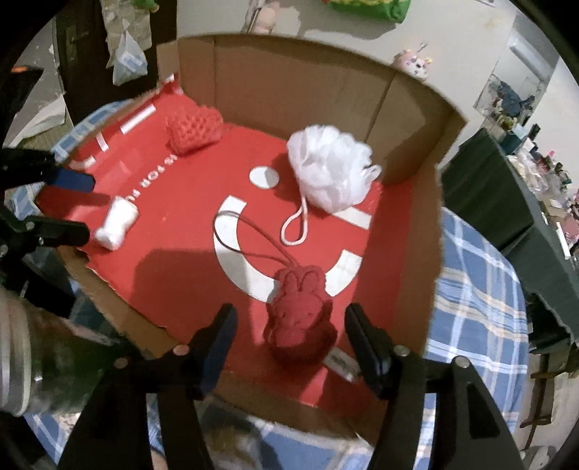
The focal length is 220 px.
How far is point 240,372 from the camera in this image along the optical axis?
0.13 m

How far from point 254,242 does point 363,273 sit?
0.10 m

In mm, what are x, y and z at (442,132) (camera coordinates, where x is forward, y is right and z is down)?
(160, 154, -119)

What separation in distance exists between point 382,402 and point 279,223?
0.16 meters

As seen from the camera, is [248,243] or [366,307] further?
[248,243]

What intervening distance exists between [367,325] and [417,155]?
0.20 meters

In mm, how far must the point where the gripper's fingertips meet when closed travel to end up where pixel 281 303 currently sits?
14

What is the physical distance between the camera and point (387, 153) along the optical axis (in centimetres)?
21.7

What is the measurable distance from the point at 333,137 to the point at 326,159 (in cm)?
2.5

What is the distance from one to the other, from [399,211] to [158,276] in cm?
23.6

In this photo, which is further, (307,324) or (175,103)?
(175,103)

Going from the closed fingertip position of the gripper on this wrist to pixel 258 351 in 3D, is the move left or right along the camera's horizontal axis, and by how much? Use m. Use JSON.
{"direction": "left", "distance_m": 0.023}

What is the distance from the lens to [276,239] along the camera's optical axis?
19.1 cm

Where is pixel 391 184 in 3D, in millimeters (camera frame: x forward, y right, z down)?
(245, 126, -83)

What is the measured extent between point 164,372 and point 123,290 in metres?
0.12

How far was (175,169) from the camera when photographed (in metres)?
0.22

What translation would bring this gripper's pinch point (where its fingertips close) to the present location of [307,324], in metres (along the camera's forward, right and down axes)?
(0.000, 0.010, 0.008)

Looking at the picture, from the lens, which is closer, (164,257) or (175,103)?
(164,257)

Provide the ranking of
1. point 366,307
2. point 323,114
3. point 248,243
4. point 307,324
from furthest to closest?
point 323,114 → point 248,243 → point 366,307 → point 307,324

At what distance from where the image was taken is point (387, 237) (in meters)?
0.20

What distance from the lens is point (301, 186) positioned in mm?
190

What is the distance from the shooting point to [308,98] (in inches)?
8.05

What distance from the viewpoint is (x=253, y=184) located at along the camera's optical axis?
0.22m

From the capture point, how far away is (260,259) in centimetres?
18.0

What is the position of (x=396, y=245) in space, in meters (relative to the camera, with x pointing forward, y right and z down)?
(0.184, 0.096, -0.005)

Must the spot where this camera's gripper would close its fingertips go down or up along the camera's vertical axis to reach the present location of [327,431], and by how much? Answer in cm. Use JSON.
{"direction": "down", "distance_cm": 6.6}

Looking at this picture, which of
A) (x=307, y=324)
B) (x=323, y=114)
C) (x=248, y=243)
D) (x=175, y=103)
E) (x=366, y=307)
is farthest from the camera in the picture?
(x=175, y=103)
